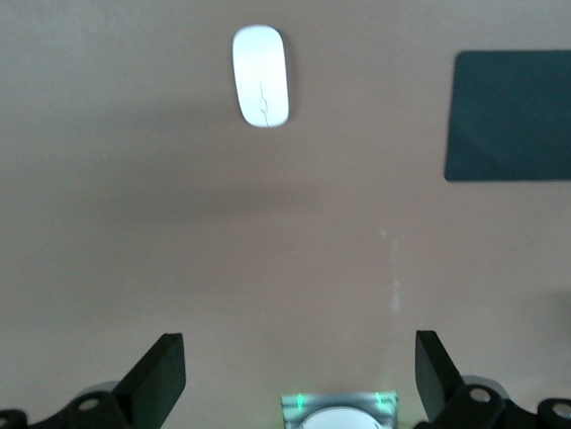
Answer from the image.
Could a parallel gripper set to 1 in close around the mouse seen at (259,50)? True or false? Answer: false
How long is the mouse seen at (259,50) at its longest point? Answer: Tip to tip, the mouse seen at (259,50) measures about 4.6 in.
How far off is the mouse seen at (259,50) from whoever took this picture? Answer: Along the camera's viewing axis, the mouse seen at (259,50) is 17.4 in out.
